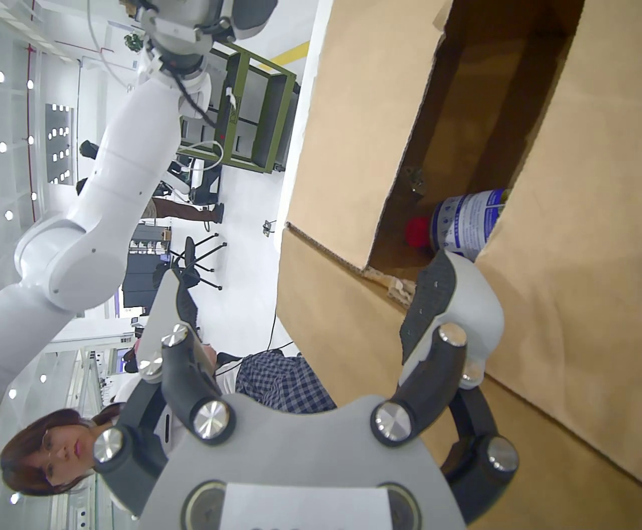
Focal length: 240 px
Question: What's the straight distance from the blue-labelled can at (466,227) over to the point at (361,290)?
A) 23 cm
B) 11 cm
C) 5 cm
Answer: B

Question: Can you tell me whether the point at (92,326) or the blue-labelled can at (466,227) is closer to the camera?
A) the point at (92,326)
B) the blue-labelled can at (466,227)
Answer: B

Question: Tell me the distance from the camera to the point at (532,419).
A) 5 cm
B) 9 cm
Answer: B

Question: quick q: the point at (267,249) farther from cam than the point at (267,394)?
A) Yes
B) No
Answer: A

